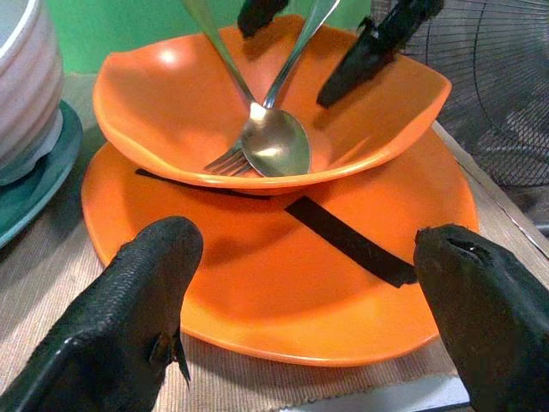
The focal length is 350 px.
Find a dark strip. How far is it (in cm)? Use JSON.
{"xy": [391, 269], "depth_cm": 16.0}
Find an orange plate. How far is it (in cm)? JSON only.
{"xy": [275, 293], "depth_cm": 15.4}
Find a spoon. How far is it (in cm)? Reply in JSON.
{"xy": [273, 143], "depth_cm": 20.5}
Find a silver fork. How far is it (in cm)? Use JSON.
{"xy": [232, 163], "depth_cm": 20.8}
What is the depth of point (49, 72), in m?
0.18
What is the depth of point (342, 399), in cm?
12.6
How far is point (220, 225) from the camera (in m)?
0.18
